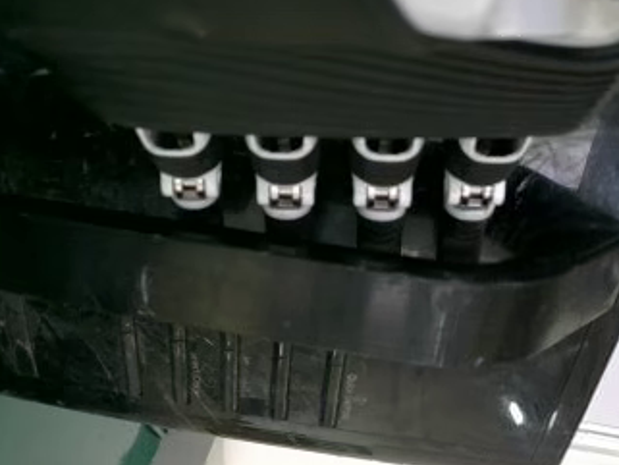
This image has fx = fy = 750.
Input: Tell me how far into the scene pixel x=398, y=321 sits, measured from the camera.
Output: 0.186 meters
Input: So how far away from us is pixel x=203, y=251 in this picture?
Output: 0.185 meters
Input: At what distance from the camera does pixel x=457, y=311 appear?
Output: 0.180 meters
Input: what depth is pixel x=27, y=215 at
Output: 0.179 meters
